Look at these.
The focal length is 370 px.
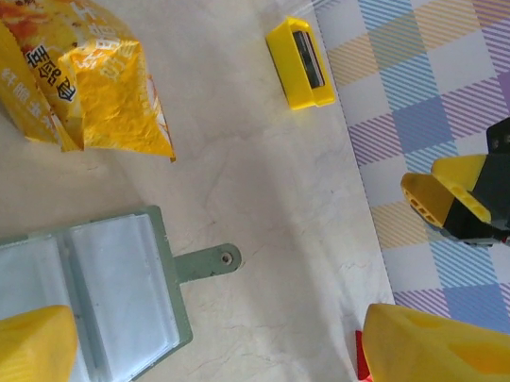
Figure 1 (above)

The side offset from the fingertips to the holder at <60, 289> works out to 3.4 inches left.
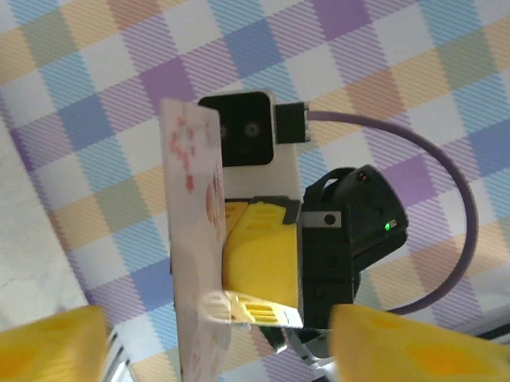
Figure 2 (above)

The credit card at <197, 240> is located 0.9 inches from the end effector's fingertips.
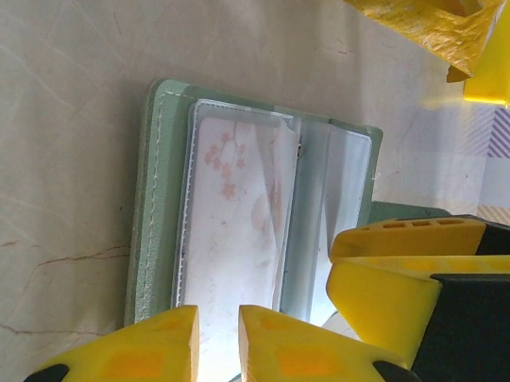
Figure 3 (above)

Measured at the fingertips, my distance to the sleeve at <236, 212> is 1.4 inches.
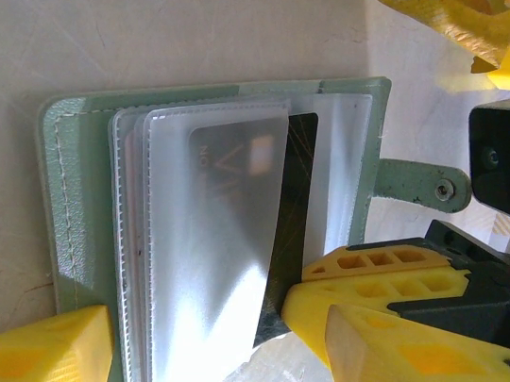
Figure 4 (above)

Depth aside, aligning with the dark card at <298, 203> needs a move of 1.1 inches right and 0.4 inches up.
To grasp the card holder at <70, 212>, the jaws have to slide left.
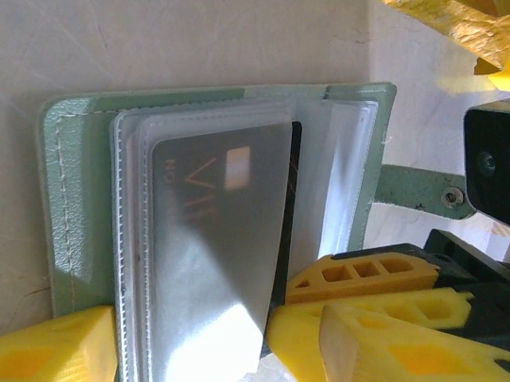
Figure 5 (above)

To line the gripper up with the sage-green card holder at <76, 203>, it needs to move 1.2 inches left.
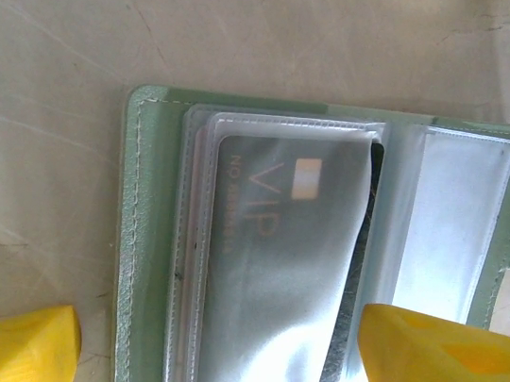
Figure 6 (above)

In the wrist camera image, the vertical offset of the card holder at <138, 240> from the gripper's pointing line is 0.7 inches up.
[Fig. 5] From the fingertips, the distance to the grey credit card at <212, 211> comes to 1.1 inches.
